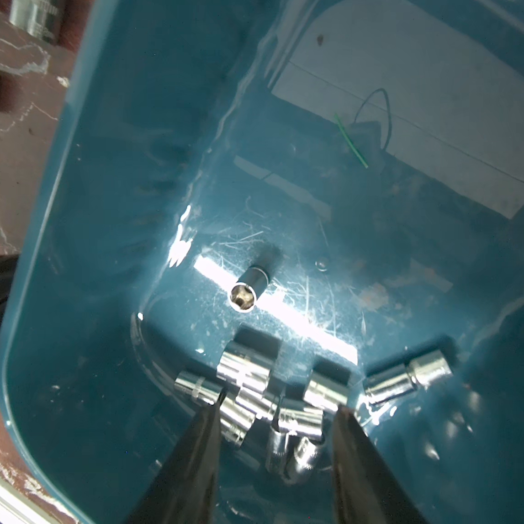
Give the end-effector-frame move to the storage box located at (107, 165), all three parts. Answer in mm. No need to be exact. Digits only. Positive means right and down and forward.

(-54, -65, +36)

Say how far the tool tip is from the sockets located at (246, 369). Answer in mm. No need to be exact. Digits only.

52

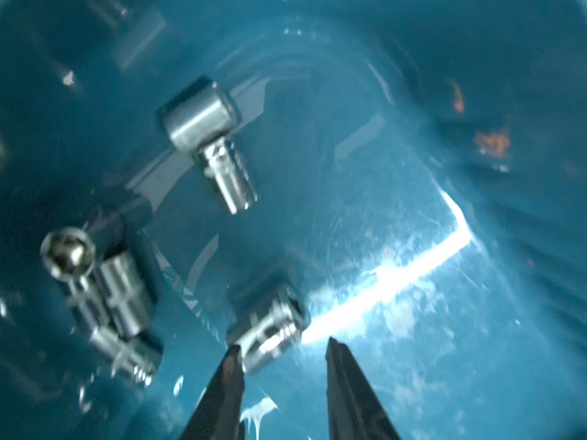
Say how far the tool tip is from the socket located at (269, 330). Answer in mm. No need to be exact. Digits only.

16

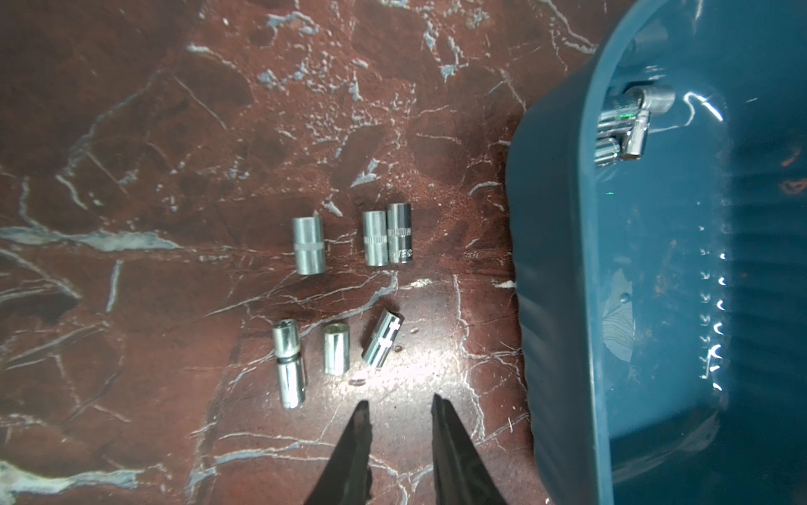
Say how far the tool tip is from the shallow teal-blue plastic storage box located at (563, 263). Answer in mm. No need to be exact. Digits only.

71

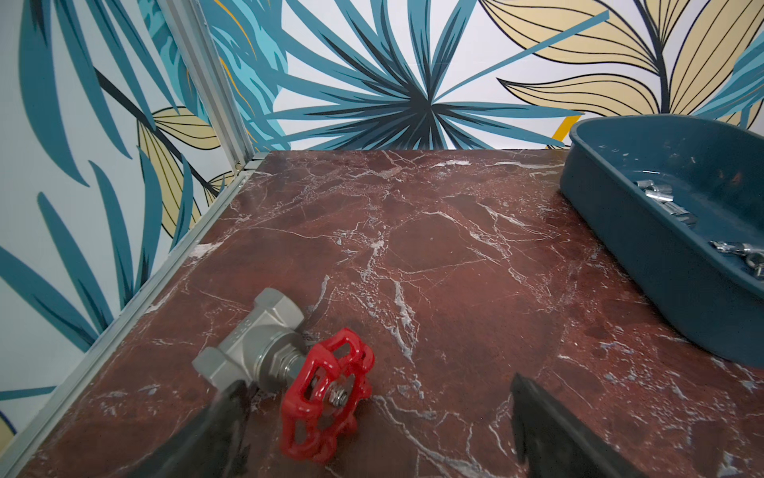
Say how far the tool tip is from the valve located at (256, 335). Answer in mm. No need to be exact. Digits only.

106

